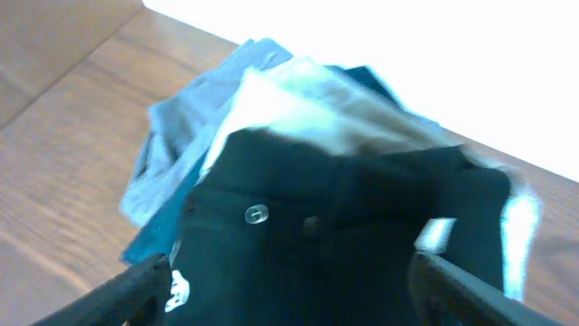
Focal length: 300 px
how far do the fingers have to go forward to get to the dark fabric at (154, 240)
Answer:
0.135 m.
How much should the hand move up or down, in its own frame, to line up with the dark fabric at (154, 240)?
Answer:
Down: 0.106 m.
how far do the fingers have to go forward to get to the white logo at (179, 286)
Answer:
0.064 m.
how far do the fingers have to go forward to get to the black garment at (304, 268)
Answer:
0.073 m.
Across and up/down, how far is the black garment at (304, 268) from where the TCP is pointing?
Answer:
Right: 0.009 m, down: 0.075 m.
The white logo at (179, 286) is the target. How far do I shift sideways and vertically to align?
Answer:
Left: 0.072 m, down: 0.082 m.
